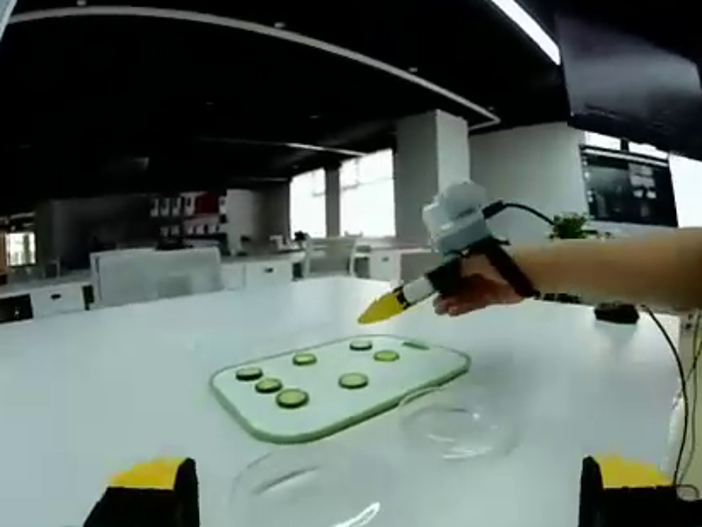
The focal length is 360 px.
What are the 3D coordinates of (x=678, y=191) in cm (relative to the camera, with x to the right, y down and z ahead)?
(366.3, -91.1, 276.1)

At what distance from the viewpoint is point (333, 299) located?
0.956 metres

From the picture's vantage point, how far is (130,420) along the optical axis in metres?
0.288

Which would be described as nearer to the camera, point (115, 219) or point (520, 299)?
point (520, 299)

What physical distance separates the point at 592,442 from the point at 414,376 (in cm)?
21.0

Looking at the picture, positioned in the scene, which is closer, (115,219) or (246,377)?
(246,377)

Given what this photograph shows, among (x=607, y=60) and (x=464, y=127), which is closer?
(x=607, y=60)

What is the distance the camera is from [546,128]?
425.6 centimetres

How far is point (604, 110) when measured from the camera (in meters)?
0.681

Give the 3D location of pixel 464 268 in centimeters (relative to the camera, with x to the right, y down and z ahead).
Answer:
(12.7, 0.5, 39.2)

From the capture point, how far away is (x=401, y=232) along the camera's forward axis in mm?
4930

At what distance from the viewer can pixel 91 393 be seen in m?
0.337

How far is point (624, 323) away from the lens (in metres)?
0.533

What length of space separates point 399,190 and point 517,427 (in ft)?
15.835

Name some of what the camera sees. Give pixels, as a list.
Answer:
- clear glass board [421,384]
- cable [682,376]

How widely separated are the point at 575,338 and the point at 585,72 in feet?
2.239

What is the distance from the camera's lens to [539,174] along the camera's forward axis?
4.390 metres

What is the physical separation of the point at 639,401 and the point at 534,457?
15.9 centimetres
